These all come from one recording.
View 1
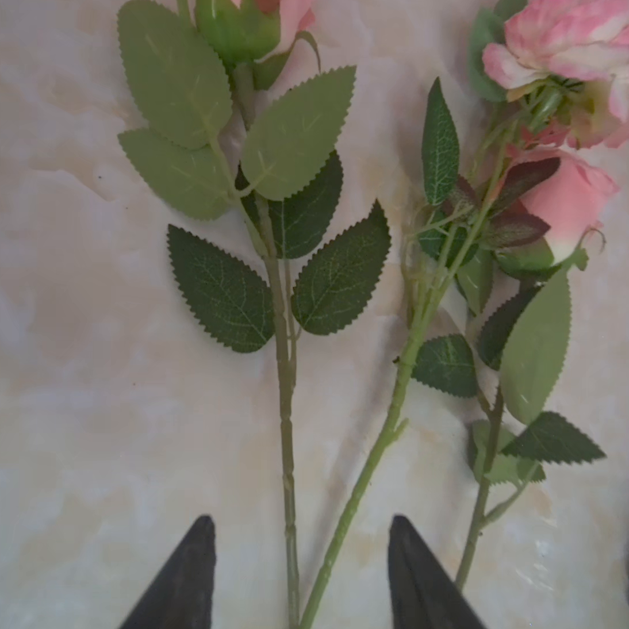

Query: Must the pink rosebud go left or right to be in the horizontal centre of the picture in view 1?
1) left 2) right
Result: 1)
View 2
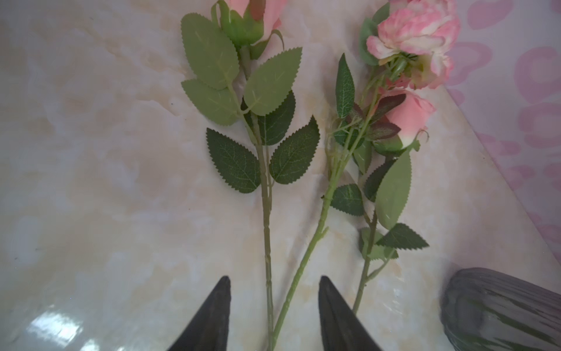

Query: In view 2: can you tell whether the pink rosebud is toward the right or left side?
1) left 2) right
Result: 2)
